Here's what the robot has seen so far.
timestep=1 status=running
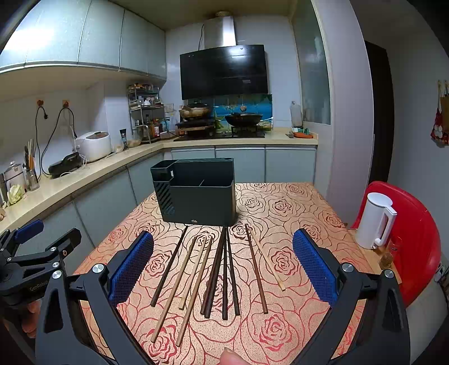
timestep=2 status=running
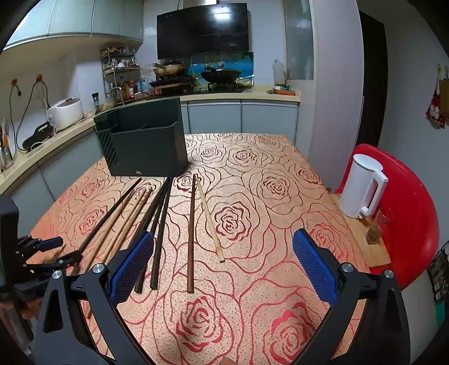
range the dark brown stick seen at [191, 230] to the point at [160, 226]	51 mm
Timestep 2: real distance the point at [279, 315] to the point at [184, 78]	1501 mm
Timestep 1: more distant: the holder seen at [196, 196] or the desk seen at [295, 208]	the desk
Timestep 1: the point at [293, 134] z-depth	1241 mm
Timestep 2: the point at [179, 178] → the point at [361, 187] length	605 mm
